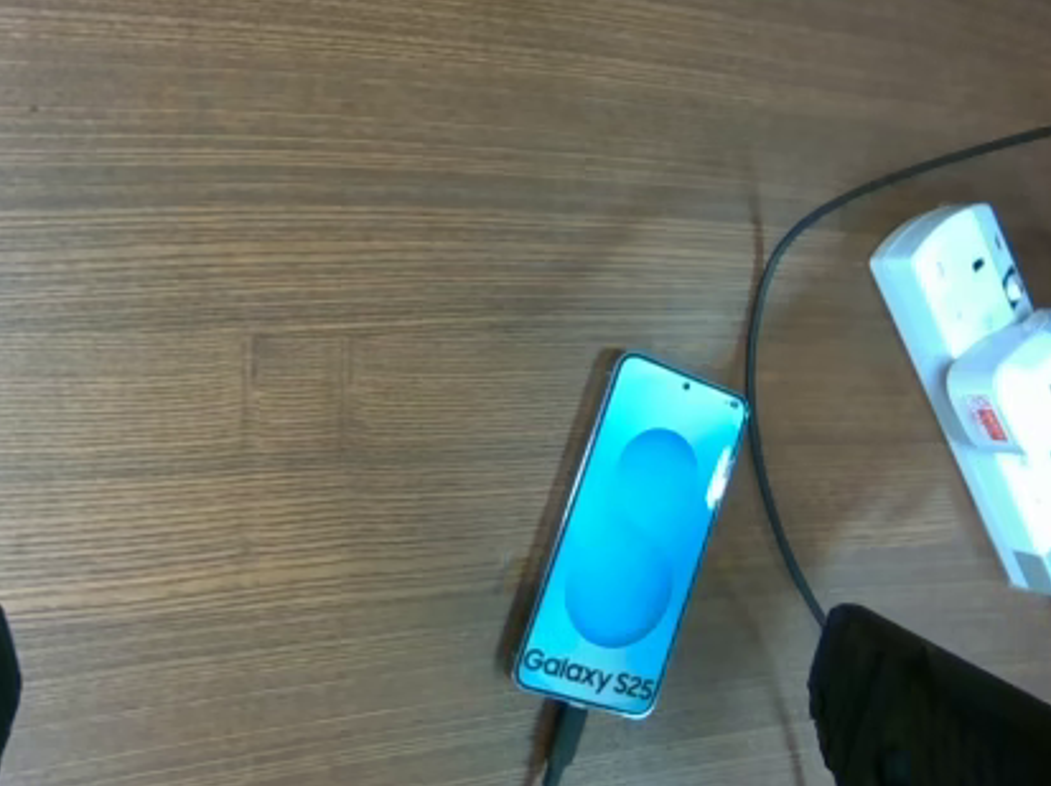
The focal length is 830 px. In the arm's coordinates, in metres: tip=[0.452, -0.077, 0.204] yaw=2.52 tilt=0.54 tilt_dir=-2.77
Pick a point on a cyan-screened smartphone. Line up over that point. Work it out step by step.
Cyan-screened smartphone: at (662, 446)
Where the gripper would land: (237, 439)
Error right in the image ≈ 0.176 m
Error up in the image ≈ -0.008 m
Image right, in the arm's axes = (cos(yaw), sin(yaw)) = (cos(2.52), sin(2.52)) = (-0.813, 0.582)
Image up, in the arm's axes = (-sin(yaw), cos(yaw)) = (-0.582, -0.813)
Move = error right × image right + error up × image up = 0.176 × (-0.813, 0.582) + (-0.008) × (-0.582, -0.813) = (-0.138, 0.109) m
New position = tip + move = (0.452, -0.077) + (-0.138, 0.109) = (0.314, 0.032) m
Distance to move = √((-0.138)² + 0.109²) = 0.176 m
Already lined up (within 0.02 m)? 0.176 ≥ 0.02, so no
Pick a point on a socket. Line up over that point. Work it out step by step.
Socket: at (945, 268)
Where the gripper would land: (237, 439)
Error right in the image ≈ 0.315 m
Error up in the image ≈ 0.072 m
Image right, in the arm's axes = (cos(yaw), sin(yaw)) = (cos(2.52), sin(2.52)) = (-0.813, 0.582)
Image up, in the arm's axes = (-sin(yaw), cos(yaw)) = (-0.582, -0.813)
Move = error right × image right + error up × image up = 0.315 × (-0.813, 0.582) + 0.072 × (-0.582, -0.813) = (-0.298, 0.125) m
New position = tip + move = (0.452, -0.077) + (-0.298, 0.125) = (0.154, 0.048) m
Distance to move = √((-0.298)² + 0.125²) = 0.323 m
Already lined up (within 0.02 m)? 0.323 ≥ 0.02, so no
